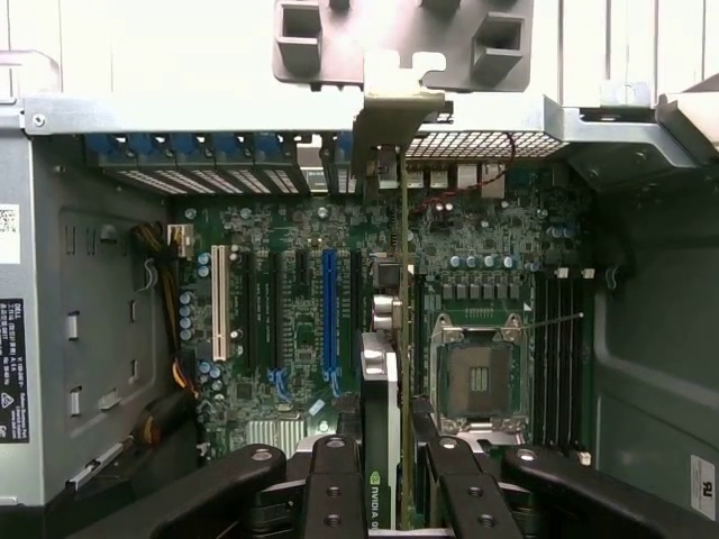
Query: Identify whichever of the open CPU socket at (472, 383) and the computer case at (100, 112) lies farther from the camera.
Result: open CPU socket
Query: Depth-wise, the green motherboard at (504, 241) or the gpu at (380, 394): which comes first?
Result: gpu
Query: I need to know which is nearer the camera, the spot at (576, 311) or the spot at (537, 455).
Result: spot at (537, 455)
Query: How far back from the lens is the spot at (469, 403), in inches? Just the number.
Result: 13.4
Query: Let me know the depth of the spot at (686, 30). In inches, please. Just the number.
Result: 14.2
